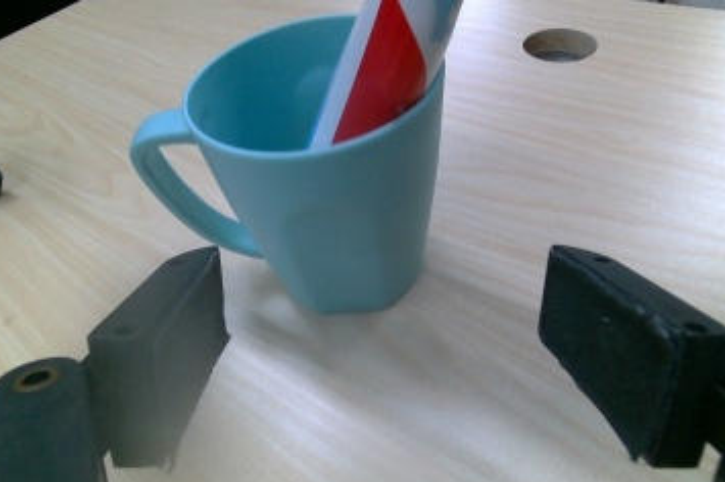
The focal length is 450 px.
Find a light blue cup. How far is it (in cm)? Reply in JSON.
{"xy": [331, 203], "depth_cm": 13.6}
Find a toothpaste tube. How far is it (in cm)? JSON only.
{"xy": [389, 64], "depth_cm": 11.5}
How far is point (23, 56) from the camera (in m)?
0.47
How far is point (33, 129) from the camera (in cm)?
36.1
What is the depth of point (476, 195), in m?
0.24
